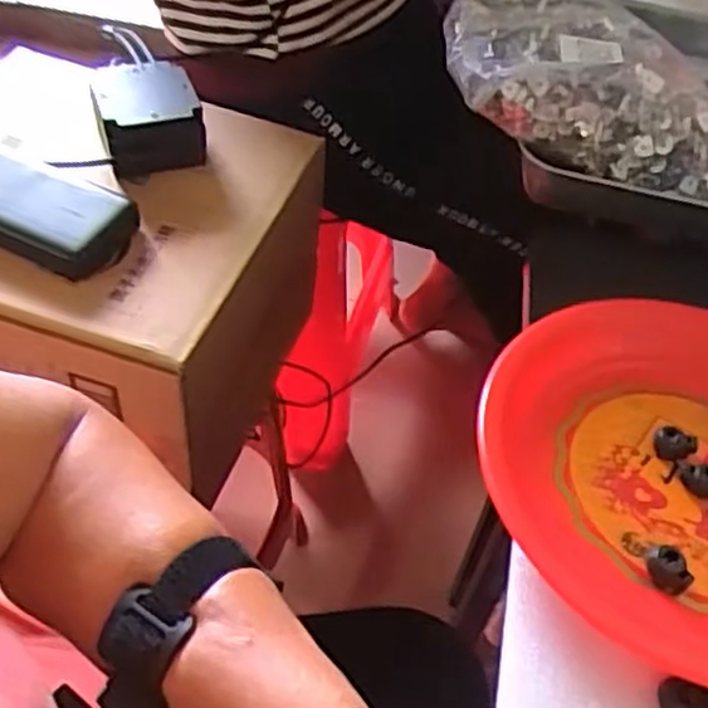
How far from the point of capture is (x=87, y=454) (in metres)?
0.390

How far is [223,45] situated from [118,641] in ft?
2.110

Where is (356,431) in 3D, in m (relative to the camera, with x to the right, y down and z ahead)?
(0.005, 0.119, 1.308)

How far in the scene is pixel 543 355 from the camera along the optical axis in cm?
46.4

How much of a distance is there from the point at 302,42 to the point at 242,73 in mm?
71

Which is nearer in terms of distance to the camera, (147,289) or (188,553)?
(188,553)

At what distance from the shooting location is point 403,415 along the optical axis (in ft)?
4.306

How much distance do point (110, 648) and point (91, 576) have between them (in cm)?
3.2

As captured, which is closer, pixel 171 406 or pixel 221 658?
pixel 221 658

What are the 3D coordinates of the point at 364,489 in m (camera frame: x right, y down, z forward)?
(0.016, 0.197, 1.242)

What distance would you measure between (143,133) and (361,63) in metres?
0.304

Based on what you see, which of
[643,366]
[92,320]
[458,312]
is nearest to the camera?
[643,366]

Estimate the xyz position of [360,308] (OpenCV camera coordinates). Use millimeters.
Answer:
(12, -77, 1441)

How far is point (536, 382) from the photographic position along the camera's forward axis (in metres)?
0.459

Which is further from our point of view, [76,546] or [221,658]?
[76,546]

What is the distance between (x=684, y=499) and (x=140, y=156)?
45.7 centimetres

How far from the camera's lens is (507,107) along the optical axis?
522mm

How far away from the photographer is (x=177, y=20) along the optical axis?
838mm

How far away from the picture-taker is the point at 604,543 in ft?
1.316

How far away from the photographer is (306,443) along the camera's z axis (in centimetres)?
121.2

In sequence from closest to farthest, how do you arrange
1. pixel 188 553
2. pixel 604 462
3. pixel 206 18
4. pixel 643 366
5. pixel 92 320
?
pixel 188 553 → pixel 604 462 → pixel 643 366 → pixel 92 320 → pixel 206 18

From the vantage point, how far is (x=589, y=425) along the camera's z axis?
17.90 inches
